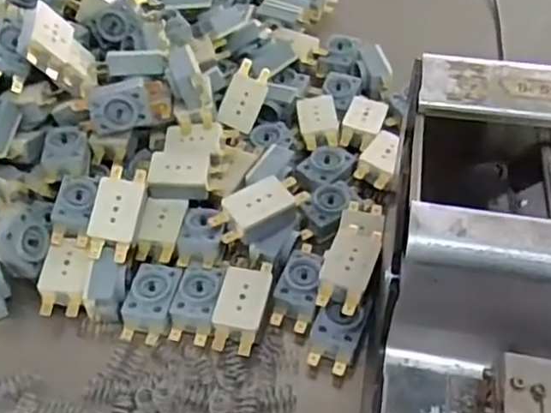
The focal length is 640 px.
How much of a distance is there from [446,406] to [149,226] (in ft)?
0.705

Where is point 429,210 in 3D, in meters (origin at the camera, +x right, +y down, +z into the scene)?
(0.057, 0.001, 0.237)

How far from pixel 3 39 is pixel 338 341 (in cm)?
28.6

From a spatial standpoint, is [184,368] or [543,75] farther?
[184,368]

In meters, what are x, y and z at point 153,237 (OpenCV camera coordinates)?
(-0.075, 0.019, 0.393)

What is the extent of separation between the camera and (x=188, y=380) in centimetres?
34.3

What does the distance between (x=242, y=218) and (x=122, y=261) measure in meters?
0.075

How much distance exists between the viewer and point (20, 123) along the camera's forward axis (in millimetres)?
416

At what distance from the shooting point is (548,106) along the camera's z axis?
27.6 centimetres

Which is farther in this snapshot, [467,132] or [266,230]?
[266,230]

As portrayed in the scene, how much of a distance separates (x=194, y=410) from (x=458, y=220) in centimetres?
18.1

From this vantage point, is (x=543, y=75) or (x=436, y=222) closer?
(x=436, y=222)

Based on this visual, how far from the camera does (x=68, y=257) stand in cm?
37.8

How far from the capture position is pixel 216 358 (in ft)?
1.162

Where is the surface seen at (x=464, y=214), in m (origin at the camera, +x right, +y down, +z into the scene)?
(0.069, 0.003, 0.235)

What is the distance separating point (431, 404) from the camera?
25.5 cm

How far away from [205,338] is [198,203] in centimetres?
9.7

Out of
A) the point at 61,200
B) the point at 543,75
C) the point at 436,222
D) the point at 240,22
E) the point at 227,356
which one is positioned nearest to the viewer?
the point at 436,222

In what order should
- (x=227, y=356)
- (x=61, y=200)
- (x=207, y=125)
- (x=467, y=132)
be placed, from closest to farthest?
(x=467, y=132)
(x=227, y=356)
(x=61, y=200)
(x=207, y=125)

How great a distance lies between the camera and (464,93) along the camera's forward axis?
28.2 centimetres

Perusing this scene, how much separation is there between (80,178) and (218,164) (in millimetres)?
89

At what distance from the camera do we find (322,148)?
44.2 centimetres

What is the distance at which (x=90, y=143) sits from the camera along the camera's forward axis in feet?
1.408
